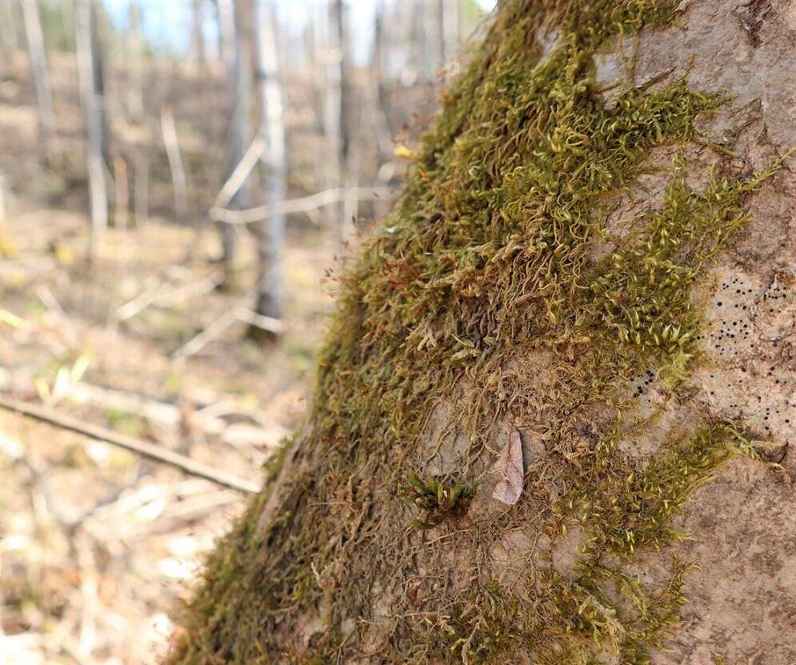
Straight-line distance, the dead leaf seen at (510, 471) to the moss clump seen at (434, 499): 2.3 cm.
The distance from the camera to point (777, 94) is 18.4 cm.
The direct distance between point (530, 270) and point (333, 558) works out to 10.3 cm.
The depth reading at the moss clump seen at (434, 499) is 20.5 cm.
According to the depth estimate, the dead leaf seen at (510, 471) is 19.9 cm from the camera.
